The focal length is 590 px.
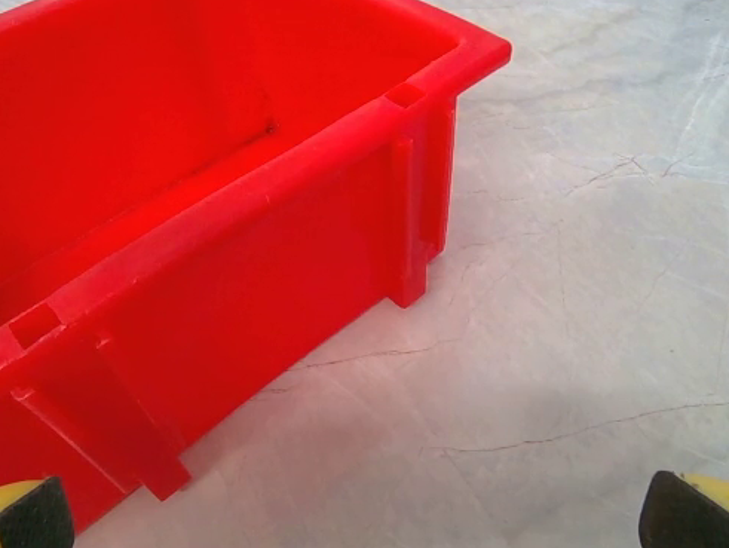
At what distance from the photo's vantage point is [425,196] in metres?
0.162

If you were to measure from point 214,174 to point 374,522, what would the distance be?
0.489 ft

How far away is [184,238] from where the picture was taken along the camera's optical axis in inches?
4.23

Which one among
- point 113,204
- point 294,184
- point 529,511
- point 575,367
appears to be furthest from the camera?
point 113,204

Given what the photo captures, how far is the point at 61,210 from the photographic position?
0.204 m

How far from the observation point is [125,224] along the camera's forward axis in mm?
219

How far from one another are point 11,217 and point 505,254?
16.8 cm

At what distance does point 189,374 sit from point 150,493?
4.3 centimetres

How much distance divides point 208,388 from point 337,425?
0.039 metres

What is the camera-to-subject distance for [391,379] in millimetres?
174

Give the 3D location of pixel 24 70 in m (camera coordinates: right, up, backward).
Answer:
(-0.102, 0.061, -0.171)

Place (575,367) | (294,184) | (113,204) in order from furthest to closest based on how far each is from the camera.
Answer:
(113,204)
(575,367)
(294,184)

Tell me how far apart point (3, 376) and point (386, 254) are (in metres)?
0.104

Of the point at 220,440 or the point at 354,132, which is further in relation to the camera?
the point at 220,440

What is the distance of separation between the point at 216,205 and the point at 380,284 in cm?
8.0

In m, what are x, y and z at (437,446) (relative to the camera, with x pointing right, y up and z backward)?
(0.020, -0.048, -0.161)

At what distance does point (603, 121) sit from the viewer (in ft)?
0.812

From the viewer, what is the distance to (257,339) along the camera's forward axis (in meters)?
0.151

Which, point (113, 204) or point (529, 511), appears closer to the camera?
point (529, 511)

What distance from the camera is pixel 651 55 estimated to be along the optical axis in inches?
10.87

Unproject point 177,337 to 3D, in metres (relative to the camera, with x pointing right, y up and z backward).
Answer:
(-0.040, -0.014, -0.124)

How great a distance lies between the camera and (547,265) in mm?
200
